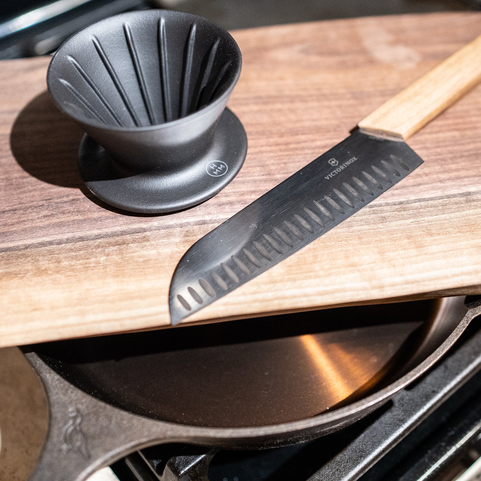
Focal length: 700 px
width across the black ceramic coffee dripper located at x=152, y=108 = 106 mm
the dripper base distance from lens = 433 mm
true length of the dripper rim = 107 mm
